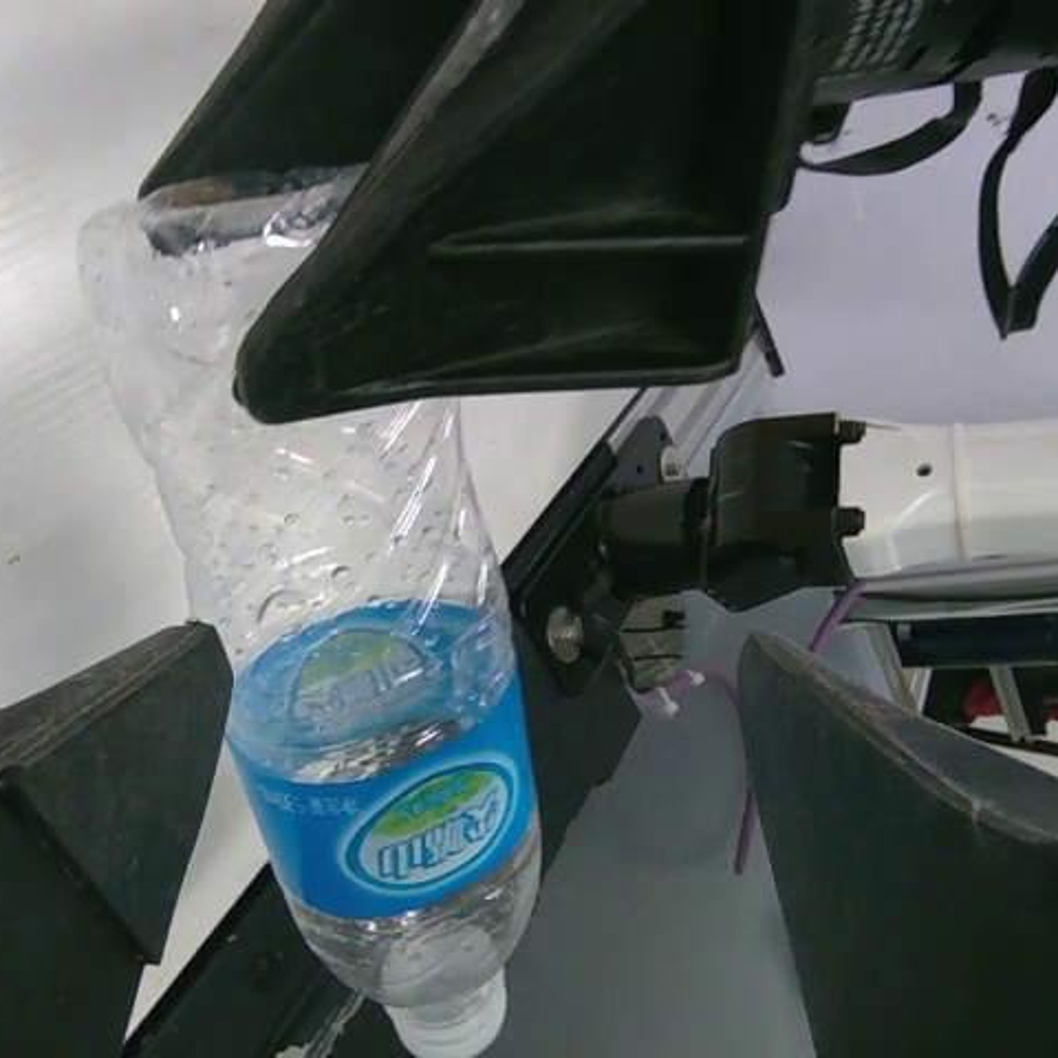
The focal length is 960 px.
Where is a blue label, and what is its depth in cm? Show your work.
Pixel: (389, 838)
Edges: (268, 843), (530, 773)
Apparent size = √((530 − 268)² + (843 − 773)²) = 271 px
Actual size ≈ 4.7 cm
Distance = focal length × actual size / apparent size = 960 × 4.7 / 271 = 16.6 cm
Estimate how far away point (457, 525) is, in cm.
16.7
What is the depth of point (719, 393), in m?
0.706
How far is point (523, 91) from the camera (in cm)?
12.8
